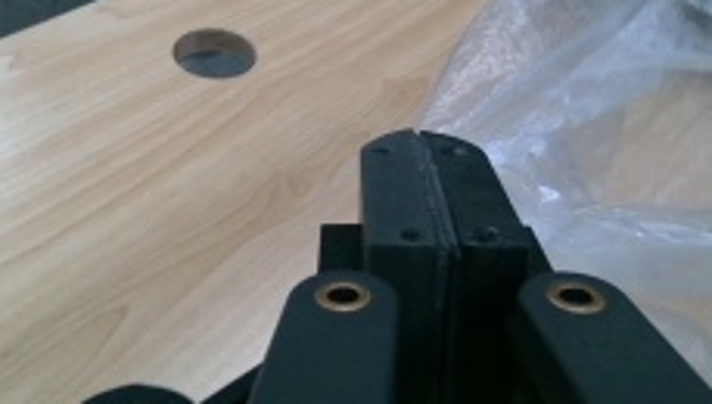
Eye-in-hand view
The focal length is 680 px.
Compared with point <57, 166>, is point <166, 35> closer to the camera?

Nope

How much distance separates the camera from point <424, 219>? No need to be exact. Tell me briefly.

Somewhere near 3 inches.

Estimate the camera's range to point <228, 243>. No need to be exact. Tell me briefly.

Point <228, 243> sits about 12 inches away.

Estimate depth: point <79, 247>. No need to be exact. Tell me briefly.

That's 12 inches.

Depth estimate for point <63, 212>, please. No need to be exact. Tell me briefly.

About 12 inches from the camera.

